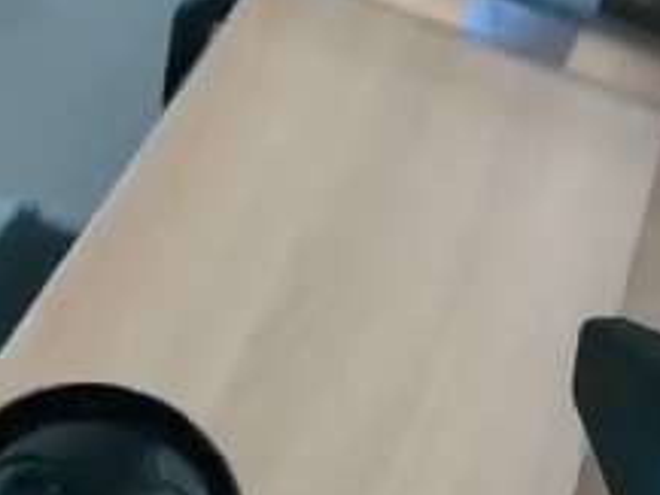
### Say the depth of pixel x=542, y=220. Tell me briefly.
Depth: 42.0 centimeters.

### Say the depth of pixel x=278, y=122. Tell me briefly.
Depth: 42.3 centimeters.

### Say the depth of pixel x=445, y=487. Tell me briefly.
Depth: 34.7 centimeters.

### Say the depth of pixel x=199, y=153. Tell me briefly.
Depth: 40.7 centimeters.

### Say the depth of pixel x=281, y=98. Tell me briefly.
Depth: 43.1 centimeters.

